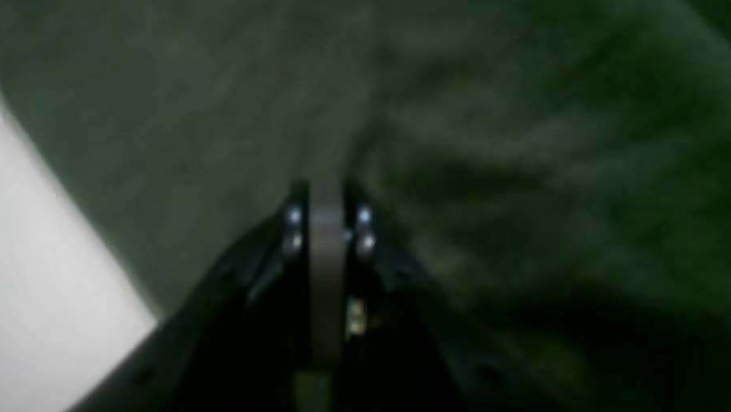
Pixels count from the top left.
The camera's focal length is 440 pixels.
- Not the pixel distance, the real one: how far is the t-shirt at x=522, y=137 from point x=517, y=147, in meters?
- 0.004 meters
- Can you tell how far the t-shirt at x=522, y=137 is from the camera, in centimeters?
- 13.1 centimeters
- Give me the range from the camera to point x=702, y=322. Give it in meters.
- 0.118 meters
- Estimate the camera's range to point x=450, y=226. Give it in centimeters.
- 12.7 centimeters
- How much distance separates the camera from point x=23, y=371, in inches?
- 4.1 inches
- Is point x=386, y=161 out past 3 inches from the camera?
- yes
